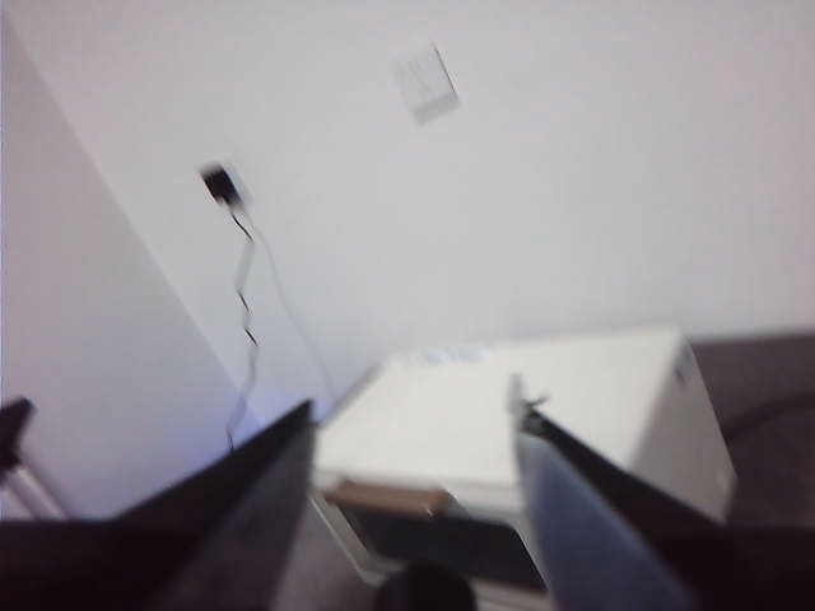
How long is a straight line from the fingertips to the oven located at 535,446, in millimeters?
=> 33 mm
